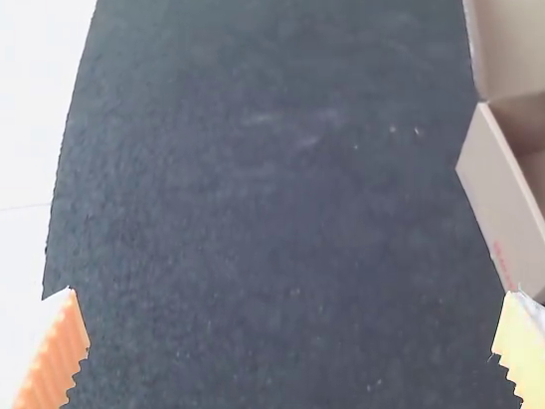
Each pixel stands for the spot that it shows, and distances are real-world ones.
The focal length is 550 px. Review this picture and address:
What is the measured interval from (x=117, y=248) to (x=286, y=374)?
16.0cm

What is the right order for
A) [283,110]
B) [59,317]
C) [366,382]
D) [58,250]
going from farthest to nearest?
1. [283,110]
2. [58,250]
3. [366,382]
4. [59,317]

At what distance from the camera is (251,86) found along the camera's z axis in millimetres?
467

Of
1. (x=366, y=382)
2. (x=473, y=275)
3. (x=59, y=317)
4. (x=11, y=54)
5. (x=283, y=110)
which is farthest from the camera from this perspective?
(x=11, y=54)

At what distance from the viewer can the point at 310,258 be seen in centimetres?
38.8

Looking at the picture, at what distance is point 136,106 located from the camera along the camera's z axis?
0.467 metres

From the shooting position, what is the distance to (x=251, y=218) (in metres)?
0.406

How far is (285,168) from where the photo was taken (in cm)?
42.4

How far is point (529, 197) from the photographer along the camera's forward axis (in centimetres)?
30.5

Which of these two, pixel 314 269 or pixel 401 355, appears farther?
pixel 314 269

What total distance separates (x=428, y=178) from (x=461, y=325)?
11.9cm

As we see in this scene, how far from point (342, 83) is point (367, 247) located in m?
0.153

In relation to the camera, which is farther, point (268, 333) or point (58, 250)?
point (58, 250)

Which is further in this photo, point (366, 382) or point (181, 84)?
point (181, 84)

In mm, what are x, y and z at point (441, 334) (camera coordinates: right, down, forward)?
(115, 89, 354)

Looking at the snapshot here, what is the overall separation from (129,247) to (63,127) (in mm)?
151

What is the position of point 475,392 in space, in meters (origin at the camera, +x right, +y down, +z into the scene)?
(0.137, 0.127, 0.331)

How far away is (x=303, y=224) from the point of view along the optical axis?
0.401 meters

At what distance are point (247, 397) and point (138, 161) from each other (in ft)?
0.687

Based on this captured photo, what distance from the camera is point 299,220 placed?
40.3cm

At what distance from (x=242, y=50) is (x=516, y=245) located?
0.298 m

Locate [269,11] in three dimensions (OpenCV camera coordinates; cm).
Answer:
(-0.5, -19.0, 51.2)

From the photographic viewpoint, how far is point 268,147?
1.426ft
